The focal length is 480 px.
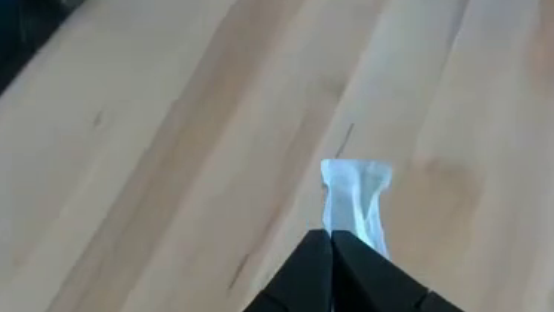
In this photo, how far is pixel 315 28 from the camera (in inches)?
10.69

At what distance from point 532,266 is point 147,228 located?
19.1 centimetres

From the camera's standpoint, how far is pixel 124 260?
0.678ft

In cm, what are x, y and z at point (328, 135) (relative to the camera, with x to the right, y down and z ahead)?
(2.7, -1.0, 24.8)

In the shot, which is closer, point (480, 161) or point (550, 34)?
point (480, 161)

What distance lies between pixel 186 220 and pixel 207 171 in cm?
2.5

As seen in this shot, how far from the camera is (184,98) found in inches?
9.46

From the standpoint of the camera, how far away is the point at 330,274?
82 millimetres

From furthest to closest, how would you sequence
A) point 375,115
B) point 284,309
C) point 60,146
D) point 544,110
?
point 544,110 > point 375,115 > point 60,146 > point 284,309

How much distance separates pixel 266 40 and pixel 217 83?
0.125ft

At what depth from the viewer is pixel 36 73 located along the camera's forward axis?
23.1 cm

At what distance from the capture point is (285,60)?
0.26 meters

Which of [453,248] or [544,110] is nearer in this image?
[453,248]

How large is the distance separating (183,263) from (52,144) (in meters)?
0.08

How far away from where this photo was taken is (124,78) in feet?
0.78

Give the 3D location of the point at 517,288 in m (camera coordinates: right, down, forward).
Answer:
(0.121, 0.067, 0.235)

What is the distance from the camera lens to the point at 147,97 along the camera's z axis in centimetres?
23.7

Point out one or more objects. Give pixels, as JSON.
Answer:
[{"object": "white packet", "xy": [352, 199]}]
